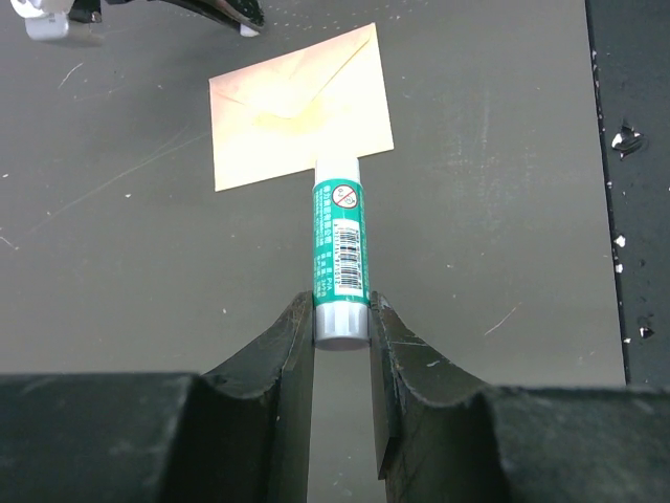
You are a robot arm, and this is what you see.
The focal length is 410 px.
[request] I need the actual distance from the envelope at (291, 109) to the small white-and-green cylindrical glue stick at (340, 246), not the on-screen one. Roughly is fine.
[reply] Approx. 239 mm
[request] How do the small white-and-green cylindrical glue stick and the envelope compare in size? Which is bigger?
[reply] The envelope
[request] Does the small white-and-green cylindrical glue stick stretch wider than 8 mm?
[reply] Yes
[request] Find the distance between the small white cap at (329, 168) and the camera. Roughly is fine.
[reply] Approx. 161 mm
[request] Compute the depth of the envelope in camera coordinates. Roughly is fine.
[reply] Approx. 348 mm
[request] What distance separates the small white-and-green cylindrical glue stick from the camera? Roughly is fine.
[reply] Approx. 146 mm
